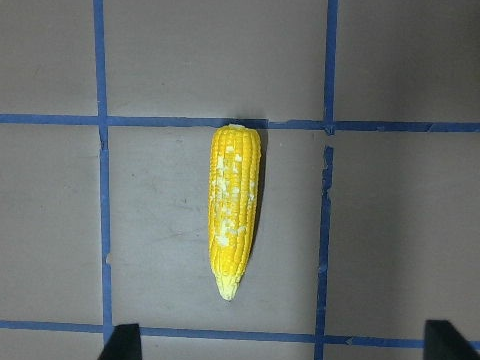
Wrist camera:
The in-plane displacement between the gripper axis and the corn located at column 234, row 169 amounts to 1 in left and 1 in up.
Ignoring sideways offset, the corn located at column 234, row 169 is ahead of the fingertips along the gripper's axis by 11 in.
